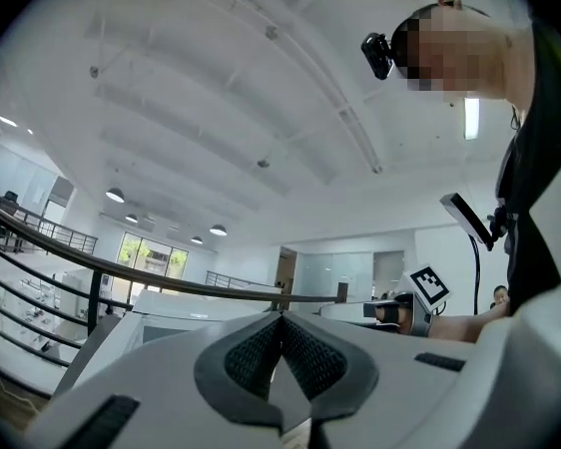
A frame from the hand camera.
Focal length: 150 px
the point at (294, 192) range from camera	451.6 cm
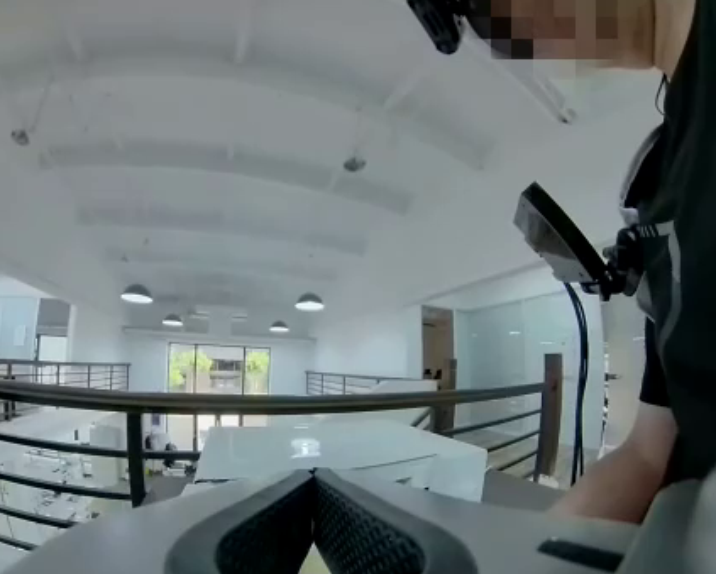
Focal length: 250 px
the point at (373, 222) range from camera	478.0 cm
